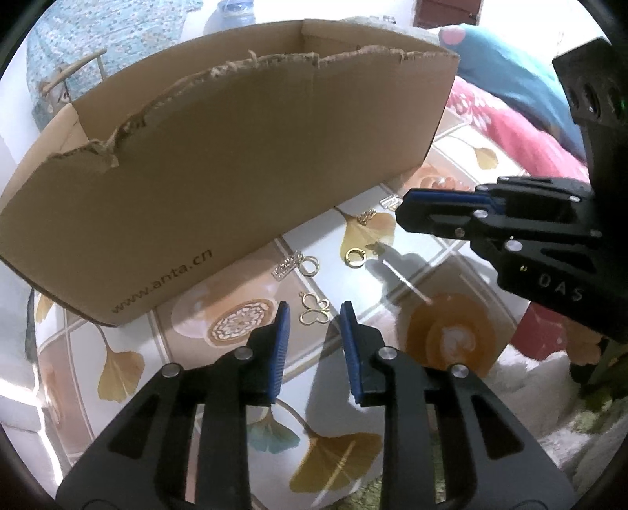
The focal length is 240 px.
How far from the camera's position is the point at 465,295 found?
0.136 metres

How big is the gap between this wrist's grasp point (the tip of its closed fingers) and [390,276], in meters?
0.051

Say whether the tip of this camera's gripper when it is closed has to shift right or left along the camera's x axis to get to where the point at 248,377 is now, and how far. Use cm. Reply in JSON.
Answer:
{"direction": "left", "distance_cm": 2.1}

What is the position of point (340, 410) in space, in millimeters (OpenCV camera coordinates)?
(12, 81, 102)

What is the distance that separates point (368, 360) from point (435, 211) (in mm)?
81

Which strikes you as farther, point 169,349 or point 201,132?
point 169,349

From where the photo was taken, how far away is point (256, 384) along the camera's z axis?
6.5cm

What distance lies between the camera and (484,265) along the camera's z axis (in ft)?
0.484

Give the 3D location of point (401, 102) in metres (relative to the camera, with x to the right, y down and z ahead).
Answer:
(0.052, -0.090, 0.121)

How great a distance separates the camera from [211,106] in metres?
0.065

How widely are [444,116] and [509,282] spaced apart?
276mm

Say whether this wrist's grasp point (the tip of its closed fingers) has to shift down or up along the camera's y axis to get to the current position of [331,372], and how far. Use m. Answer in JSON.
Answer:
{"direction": "down", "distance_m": 0.029}

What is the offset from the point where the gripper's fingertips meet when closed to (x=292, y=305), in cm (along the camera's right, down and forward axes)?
(-1.3, -0.4, 0.2)

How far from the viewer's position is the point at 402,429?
0.045 meters

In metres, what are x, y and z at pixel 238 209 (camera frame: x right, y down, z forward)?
(-0.039, -0.020, 0.115)

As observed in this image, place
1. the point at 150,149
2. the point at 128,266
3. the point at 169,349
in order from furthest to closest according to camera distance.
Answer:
the point at 169,349 > the point at 128,266 > the point at 150,149

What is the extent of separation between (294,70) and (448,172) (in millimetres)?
189

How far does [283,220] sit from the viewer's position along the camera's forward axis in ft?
0.479

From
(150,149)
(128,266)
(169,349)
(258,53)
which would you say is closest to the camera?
(150,149)

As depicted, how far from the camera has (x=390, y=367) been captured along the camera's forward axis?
0.227 feet

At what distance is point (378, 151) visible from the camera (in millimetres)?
149

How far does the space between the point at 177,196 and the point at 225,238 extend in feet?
0.143

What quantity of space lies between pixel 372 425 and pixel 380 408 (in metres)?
0.010

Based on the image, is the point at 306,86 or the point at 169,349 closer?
the point at 306,86

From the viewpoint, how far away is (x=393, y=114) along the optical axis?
126mm

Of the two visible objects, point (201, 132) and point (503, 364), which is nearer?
point (201, 132)

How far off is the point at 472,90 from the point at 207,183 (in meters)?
0.468
